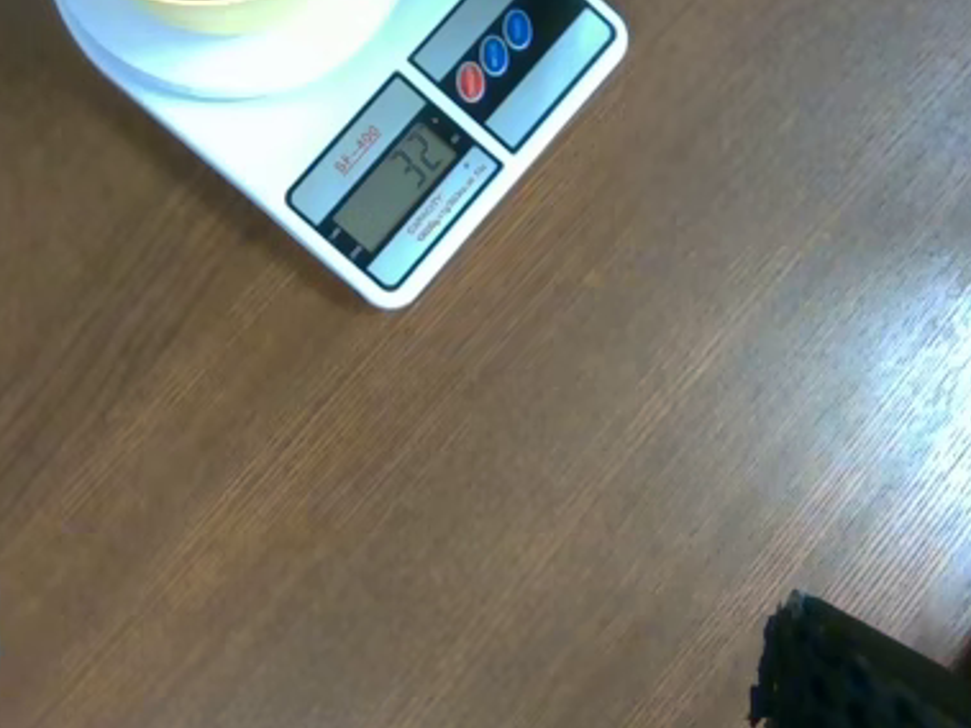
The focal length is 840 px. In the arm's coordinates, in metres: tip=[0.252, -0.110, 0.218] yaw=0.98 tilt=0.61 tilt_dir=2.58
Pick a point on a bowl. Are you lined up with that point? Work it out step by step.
Bowl: at (203, 19)
Going straight down, the gripper lands at: (396, 517)
Offset right in the picture ≈ -0.066 m
Offset up in the picture ≈ 0.165 m
Picture right, in the arm's axes = (cos(yaw), sin(yaw)) = (cos(0.98), sin(0.98)) = (0.557, 0.830)
Picture up, in the arm's axes = (-sin(yaw), cos(yaw)) = (-0.830, 0.557)
Move = offset right * picture right + offset up * picture up = -0.066 * (0.557, 0.830) + 0.165 * (-0.830, 0.557) = (-0.174, 0.037) m
Target = tip + move = (0.252, -0.110) + (-0.174, 0.037) = (0.078, -0.073) m
Length of the move = sqrt((-0.174)^2 + 0.037^2) = 0.178 m
Lined up (within 0.02 m)? 0.178 >= 0.02, so no
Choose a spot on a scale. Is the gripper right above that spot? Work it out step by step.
Scale: at (375, 111)
Going straight down, the gripper lands at: (396, 517)
Offset right in the picture ≈ -0.010 m
Offset up in the picture ≈ 0.153 m
Picture right, in the arm's axes = (cos(yaw), sin(yaw)) = (cos(0.98), sin(0.98)) = (0.557, 0.830)
Picture up, in the arm's axes = (-sin(yaw), cos(yaw)) = (-0.830, 0.557)
Move = offset right * picture right + offset up * picture up = -0.010 * (0.557, 0.830) + 0.153 * (-0.830, 0.557) = (-0.133, 0.077) m
Target = tip + move = (0.252, -0.110) + (-0.133, 0.077) = (0.119, -0.033) m
Length of the move = sqrt((-0.133)^2 + 0.077^2) = 0.154 m
Lined up (within 0.02 m)? 0.154 >= 0.02, so no
